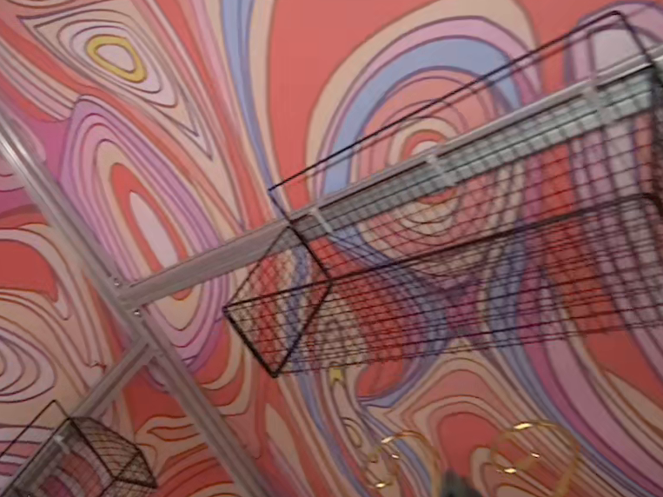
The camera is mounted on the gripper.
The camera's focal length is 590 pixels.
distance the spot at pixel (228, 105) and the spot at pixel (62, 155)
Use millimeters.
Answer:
352 millimeters.
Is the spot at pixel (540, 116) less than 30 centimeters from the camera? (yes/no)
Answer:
No.
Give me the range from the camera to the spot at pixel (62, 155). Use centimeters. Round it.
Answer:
86 centimeters.
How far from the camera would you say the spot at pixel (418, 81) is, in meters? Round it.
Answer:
0.58 meters.
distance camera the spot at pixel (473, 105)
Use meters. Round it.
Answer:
0.57 meters.
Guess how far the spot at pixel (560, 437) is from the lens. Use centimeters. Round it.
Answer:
74 centimeters.
